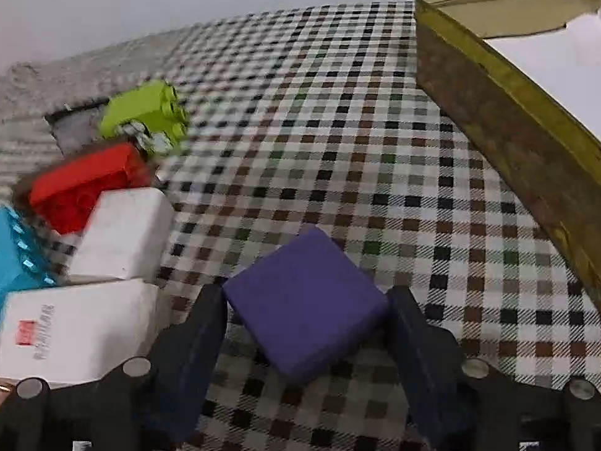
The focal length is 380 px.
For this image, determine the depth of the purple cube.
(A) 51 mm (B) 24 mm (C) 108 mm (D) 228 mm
C
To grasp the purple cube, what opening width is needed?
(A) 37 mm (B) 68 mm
A
